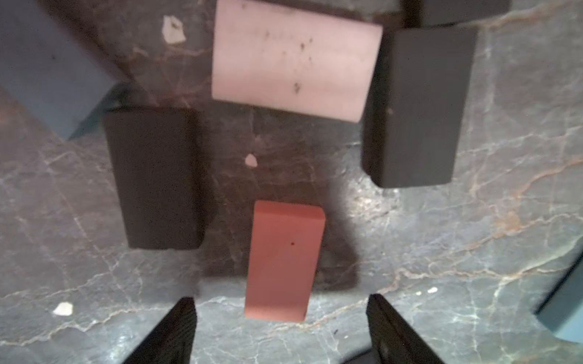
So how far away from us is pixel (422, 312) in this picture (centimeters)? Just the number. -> 11.8
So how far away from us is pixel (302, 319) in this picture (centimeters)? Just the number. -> 10.1
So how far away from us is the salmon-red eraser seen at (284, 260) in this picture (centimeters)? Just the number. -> 9.0
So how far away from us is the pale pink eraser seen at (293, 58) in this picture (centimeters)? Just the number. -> 6.6
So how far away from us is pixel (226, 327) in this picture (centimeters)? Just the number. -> 11.2
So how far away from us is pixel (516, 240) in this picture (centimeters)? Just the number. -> 10.7
